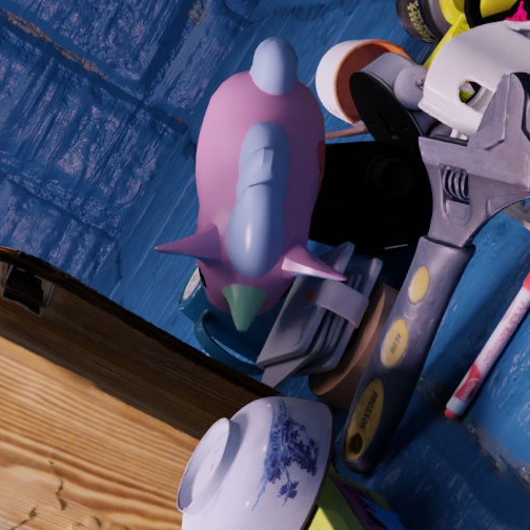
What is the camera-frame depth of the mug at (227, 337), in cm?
84.9
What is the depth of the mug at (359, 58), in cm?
93.3
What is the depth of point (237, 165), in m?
0.612
